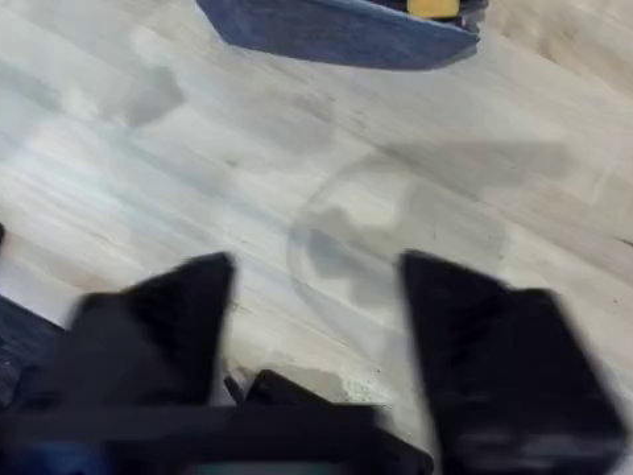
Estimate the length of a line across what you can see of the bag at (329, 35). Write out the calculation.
True span: about 21.7 cm
Edges: (219, 35), (479, 35)
Span in the image = 479 - 219 = 260 px
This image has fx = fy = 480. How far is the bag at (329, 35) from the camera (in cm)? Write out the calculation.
Distance from the camera = focal length * true span / span in the image = 480 * 21.7 / 260 = 40.1 cm
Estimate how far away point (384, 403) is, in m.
0.49
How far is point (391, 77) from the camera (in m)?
0.43
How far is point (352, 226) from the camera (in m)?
0.46
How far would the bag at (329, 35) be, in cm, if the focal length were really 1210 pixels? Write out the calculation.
Distance from the camera = focal length * true span / span in the image = 1210 * 21.7 / 260 = 101.0 cm
